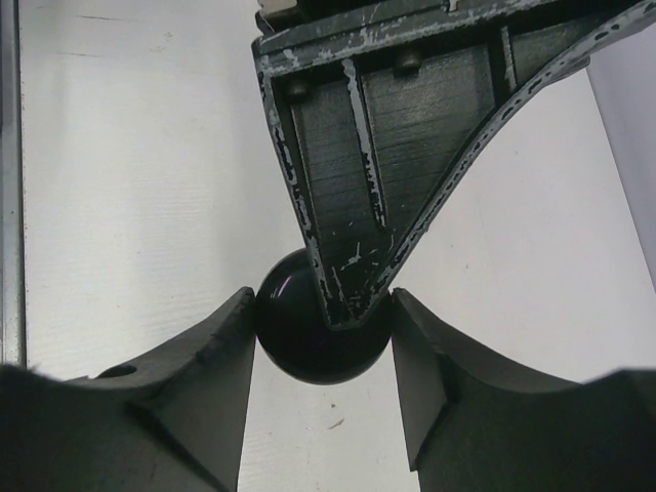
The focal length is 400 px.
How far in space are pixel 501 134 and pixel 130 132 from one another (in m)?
0.424

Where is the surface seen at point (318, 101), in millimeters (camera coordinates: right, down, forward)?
(-3, -41, 111)

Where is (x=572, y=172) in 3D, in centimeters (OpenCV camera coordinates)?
(32.3, -10.1, 52.5)

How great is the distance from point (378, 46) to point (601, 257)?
1.757ft

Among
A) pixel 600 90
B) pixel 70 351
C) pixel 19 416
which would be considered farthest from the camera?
pixel 600 90

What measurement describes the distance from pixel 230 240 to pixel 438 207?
0.278 meters

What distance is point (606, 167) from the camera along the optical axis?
550 mm

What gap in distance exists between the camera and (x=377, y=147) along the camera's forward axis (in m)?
0.112

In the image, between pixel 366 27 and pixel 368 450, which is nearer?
pixel 366 27

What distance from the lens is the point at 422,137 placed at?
110mm

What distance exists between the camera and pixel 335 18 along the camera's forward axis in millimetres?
95

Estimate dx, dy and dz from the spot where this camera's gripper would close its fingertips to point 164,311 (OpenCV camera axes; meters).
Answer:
(-0.137, 0.035, 0.184)

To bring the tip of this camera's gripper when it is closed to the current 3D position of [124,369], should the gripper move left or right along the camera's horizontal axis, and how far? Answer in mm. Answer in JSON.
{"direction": "left", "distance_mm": 38}

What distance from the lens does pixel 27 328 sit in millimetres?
301

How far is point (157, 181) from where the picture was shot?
13.99 inches

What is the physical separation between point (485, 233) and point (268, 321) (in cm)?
38.2

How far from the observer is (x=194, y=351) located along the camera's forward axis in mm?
87

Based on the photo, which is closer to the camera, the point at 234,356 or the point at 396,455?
the point at 234,356

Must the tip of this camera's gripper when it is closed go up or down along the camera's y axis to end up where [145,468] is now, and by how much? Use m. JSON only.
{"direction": "down", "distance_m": 0.017}

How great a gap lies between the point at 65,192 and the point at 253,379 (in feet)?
0.735

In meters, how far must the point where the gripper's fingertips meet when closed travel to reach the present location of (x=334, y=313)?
0.022

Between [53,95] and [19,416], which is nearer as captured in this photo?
[19,416]

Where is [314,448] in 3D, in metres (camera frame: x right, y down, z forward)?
(-0.014, 0.174, 0.346)

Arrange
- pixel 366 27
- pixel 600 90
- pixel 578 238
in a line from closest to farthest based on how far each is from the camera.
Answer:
pixel 366 27 → pixel 578 238 → pixel 600 90

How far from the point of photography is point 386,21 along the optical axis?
9.4 centimetres

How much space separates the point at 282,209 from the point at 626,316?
45.3cm

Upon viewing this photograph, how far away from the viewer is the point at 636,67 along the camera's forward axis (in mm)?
545
